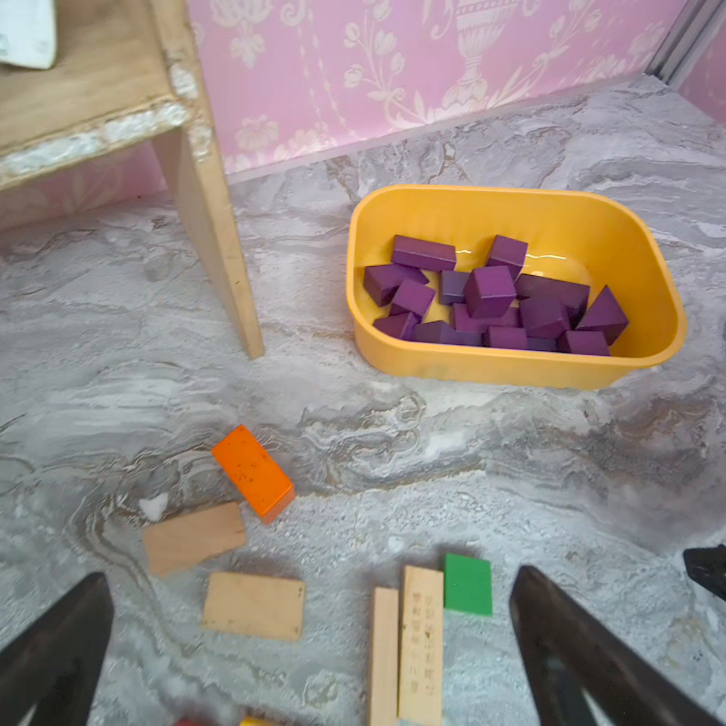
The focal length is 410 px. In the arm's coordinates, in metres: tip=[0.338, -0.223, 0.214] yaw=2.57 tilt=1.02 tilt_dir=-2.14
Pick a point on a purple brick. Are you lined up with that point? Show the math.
Purple brick: at (428, 255)
Spot straight below the gripper: (312, 612)
Offset right in the image ≈ 0.109 m
Offset up in the image ≈ 0.269 m
Image right, in the arm's axes = (cos(yaw), sin(yaw)) = (cos(2.57), sin(2.57)) = (-0.841, 0.541)
Image up, in the arm's axes = (-sin(yaw), cos(yaw)) = (-0.541, -0.841)
Move = offset right * image right + offset up * image up = 0.109 * (-0.841, 0.541) + 0.269 * (-0.541, -0.841) = (-0.237, -0.167) m
New position = tip + move = (0.338, -0.223) + (-0.237, -0.167) = (0.101, -0.390) m
Length of the move = sqrt((-0.237)^2 + (-0.167)^2) = 0.290 m
Lined up (within 0.02 m)? 0.290 >= 0.02, so no
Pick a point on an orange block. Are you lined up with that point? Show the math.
Orange block: at (255, 472)
Spot straight below the gripper: (312, 612)
Offset right in the image ≈ -0.039 m
Offset up in the image ≈ 0.078 m
Image right, in the arm's axes = (cos(yaw), sin(yaw)) = (cos(2.57), sin(2.57)) = (-0.841, 0.541)
Image up, in the arm's axes = (-sin(yaw), cos(yaw)) = (-0.541, -0.841)
Move = offset right * image right + offset up * image up = -0.039 * (-0.841, 0.541) + 0.078 * (-0.541, -0.841) = (-0.009, -0.087) m
New position = tip + move = (0.338, -0.223) + (-0.009, -0.087) = (0.329, -0.310) m
Length of the move = sqrt((-0.009)^2 + (-0.087)^2) = 0.087 m
Lined up (within 0.02 m)? 0.087 >= 0.02, so no
